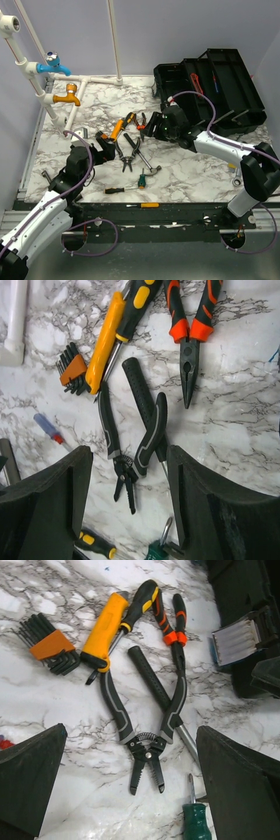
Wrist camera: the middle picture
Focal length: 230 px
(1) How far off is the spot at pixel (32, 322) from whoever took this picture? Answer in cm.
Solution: 41.4 cm
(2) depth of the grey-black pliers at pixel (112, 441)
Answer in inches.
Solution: 11.8 in
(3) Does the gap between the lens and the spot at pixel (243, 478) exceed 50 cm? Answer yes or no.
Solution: no
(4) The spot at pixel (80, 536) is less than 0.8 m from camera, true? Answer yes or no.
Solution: yes
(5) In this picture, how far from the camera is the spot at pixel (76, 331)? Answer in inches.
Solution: 13.5 in
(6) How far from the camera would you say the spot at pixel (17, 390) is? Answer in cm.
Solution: 47.1 cm
